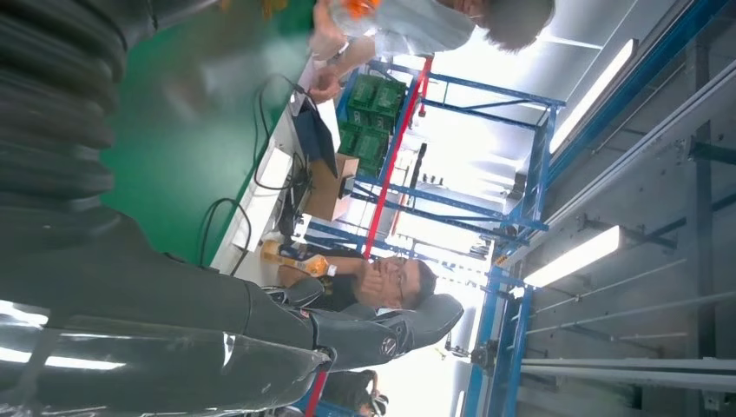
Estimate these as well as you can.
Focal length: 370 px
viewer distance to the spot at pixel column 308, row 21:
93.0 centimeters
